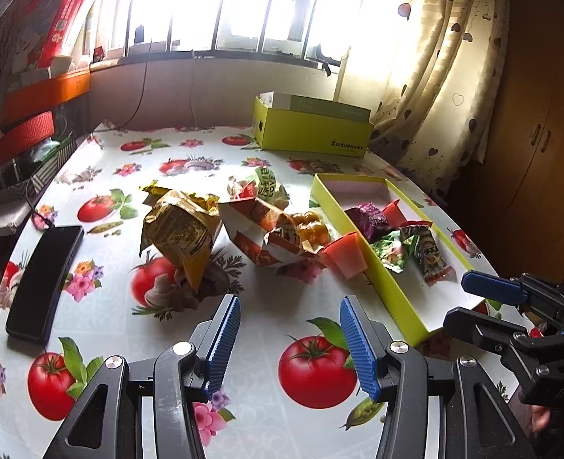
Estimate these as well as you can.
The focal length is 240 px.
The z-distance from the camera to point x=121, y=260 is 22.2 cm.
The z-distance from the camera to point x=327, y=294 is 23.9 cm.
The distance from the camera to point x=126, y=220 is 27.2 cm.
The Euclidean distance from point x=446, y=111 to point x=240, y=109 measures 77.3 cm.
